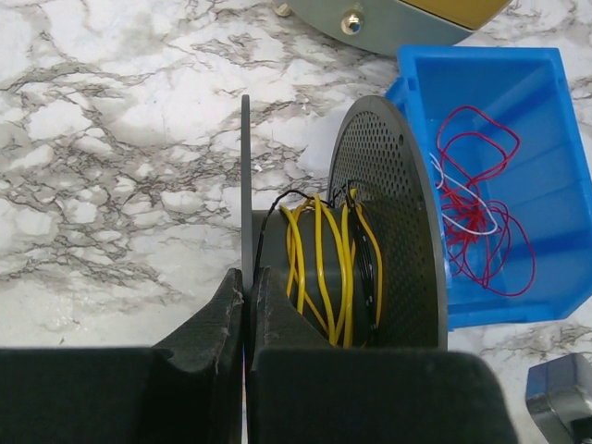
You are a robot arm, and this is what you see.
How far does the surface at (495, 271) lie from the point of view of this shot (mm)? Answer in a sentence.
The camera is separated from the surface at (495, 271) by 426 millimeters.
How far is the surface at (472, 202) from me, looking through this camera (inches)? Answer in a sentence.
The surface at (472, 202) is at a depth of 17 inches.
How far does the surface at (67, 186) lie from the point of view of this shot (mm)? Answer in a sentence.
Relative to the camera, the surface at (67, 186) sits at a depth of 368 millimeters.
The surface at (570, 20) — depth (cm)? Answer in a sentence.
Relative to the camera, the surface at (570, 20) sits at a depth of 54 centimeters.
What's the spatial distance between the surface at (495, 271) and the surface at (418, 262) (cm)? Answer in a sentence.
The surface at (495, 271) and the surface at (418, 262) are 32 centimeters apart.
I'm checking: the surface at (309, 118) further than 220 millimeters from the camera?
Yes
